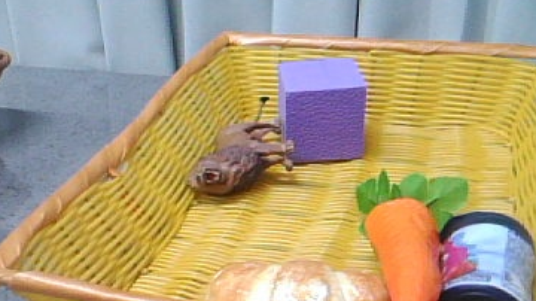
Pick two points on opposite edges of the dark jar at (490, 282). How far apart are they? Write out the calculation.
Actual span ≈ 4.1 cm
Endpoints: (445, 276), (532, 289)
Span in pixels = √((532 - 445)² + (289 - 276)²) = 88 px
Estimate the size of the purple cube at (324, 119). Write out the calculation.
Actual span ≈ 8.0 cm
Endpoints: (320, 60), (327, 160)
Span in pixels = √((327 - 320)² + (160 - 60)²) = 100 px
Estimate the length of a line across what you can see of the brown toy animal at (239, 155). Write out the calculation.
Actual span ≈ 6.6 cm
Endpoints: (190, 177), (272, 142)
Span in pixels = √((272 - 190)² + (177 - 142)²) = 89 px
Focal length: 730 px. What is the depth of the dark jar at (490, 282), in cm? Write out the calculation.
Distance from the camera = focal length · actual span / span in pixels = 730 · 4.1 / 88 = 34.0 cm
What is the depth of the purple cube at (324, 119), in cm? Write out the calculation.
Distance from the camera = focal length · actual span / span in pixels = 730 · 8.0 / 100 = 58.4 cm
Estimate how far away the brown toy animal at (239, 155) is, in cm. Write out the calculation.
Distance from the camera = focal length · actual span / span in pixels = 730 · 6.6 / 89 = 54.1 cm
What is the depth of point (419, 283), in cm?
33.1
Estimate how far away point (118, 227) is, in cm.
44.8
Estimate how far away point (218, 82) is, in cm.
61.0
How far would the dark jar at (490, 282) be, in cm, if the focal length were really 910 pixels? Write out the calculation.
Distance from the camera = focal length · actual span / span in pixels = 910 · 4.1 / 88 = 42.4 cm
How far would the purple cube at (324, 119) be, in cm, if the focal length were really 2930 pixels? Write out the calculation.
Distance from the camera = focal length · actual span / span in pixels = 2930 · 8.0 / 100 = 234.4 cm
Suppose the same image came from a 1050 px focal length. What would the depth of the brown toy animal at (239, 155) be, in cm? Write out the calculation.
Distance from the camera = focal length · actual span / span in pixels = 1050 · 6.6 / 89 = 77.9 cm
